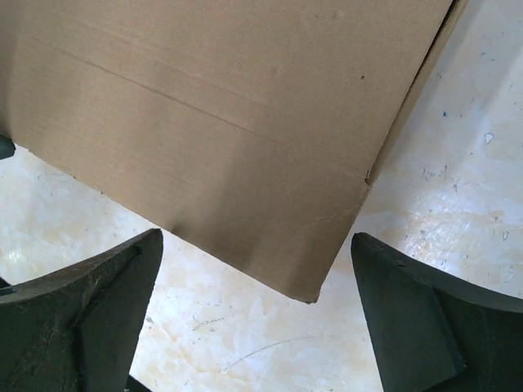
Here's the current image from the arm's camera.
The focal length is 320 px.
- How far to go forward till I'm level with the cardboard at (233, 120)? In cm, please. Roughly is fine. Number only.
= 4
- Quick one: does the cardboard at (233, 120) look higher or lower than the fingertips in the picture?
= higher
